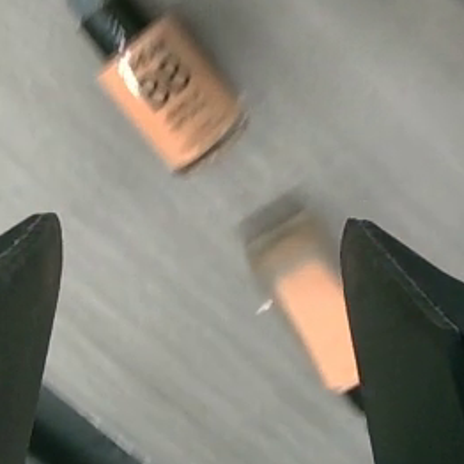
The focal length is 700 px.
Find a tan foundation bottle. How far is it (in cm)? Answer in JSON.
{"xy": [160, 78], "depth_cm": 25.0}
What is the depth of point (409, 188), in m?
0.300
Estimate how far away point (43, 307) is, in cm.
13.1
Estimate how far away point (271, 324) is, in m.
0.312
